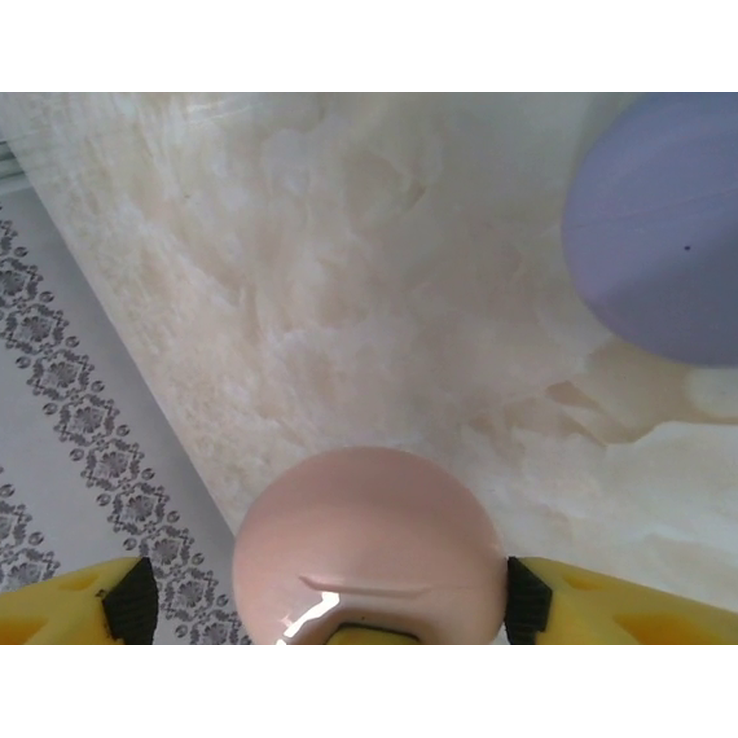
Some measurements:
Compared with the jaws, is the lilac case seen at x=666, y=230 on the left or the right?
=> right
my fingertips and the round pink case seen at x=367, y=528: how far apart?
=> approximately 1.7 cm
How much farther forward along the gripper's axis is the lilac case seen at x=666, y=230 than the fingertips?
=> approximately 1.5 cm
